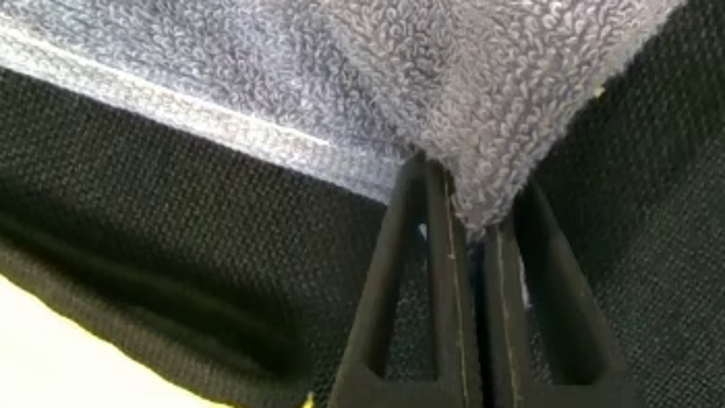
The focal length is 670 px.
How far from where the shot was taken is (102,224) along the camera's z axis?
127 millimetres

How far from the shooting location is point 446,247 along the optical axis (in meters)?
0.105

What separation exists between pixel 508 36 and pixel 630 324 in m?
0.058

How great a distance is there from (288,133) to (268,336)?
1.55 inches

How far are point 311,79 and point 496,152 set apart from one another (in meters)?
0.035

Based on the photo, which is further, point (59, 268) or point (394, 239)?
point (59, 268)

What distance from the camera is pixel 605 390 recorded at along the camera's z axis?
82 millimetres

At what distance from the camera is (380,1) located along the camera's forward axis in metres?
0.115

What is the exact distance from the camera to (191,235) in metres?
0.127

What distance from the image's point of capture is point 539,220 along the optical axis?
11.0cm

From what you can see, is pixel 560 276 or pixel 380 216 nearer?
pixel 560 276

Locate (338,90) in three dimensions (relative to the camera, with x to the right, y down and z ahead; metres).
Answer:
(-0.004, -0.020, 0.121)

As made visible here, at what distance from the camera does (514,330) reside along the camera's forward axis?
93 mm

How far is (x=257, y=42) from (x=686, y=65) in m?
0.073

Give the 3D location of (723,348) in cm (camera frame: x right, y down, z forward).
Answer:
(6.8, 2.7, 12.1)

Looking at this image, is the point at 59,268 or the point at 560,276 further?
the point at 59,268

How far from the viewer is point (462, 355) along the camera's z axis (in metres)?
0.088

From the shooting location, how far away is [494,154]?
115 millimetres

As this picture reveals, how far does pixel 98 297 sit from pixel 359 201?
52 mm

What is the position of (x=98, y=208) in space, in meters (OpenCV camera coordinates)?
(-0.049, 0.001, 0.127)

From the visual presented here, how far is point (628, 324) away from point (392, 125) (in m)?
0.058
